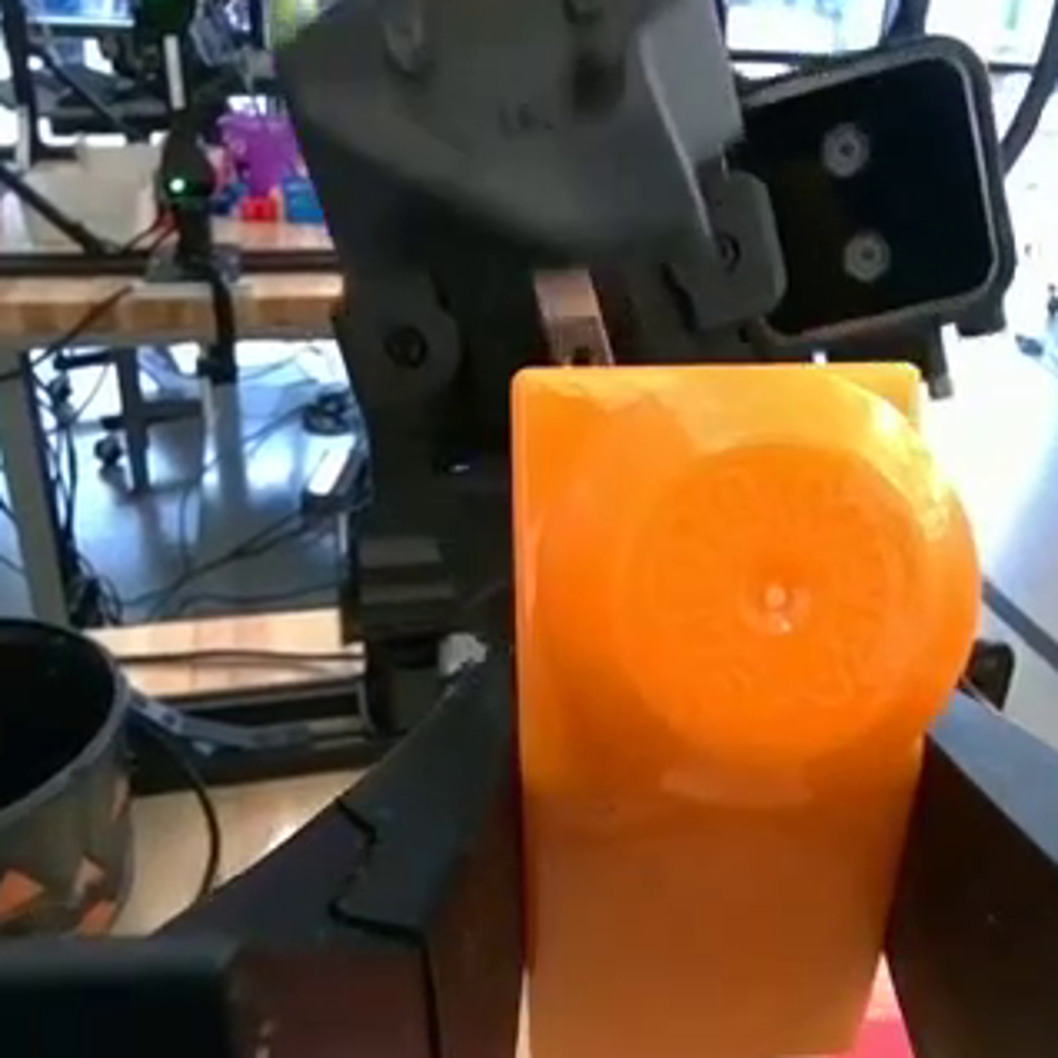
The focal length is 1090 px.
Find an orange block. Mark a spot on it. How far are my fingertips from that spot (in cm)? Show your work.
Where the fingertips would meet: pixel (717, 720), depth ≈ 10.9 cm
Orange block: pixel (743, 560), depth ≈ 6.7 cm
Ahead = object depth - fingertip depth = 6.7 - 10.9 = -4.2 cm
Right of the fingertips ≈ -0.2 cm
Down from the fingertips ≈ -1.7 cm
Total distance = √(ahead² + right² + down²) = √((-4.2)² + (-0.2)² + (-1.7)²) = 4.5 cm
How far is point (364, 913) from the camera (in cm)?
6.0
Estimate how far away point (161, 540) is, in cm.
249.6
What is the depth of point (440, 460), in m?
0.174
